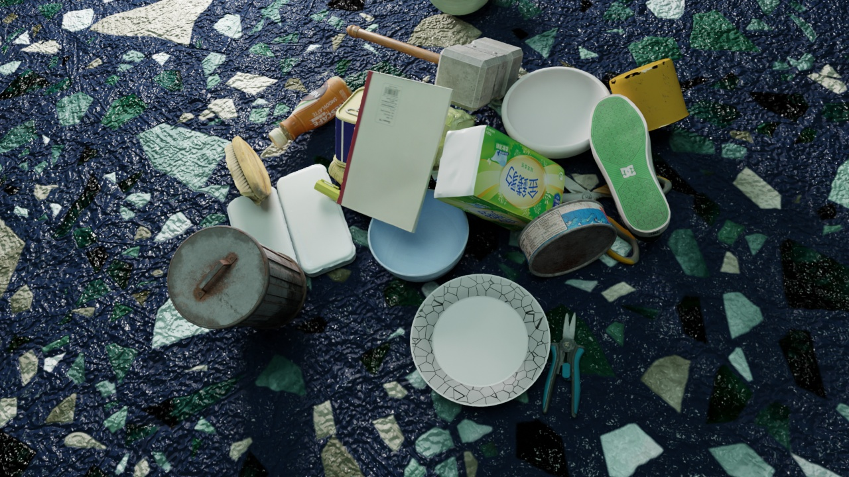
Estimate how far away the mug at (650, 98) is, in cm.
96.3
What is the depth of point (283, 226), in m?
0.986
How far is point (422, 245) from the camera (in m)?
0.888
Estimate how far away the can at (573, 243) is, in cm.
85.8
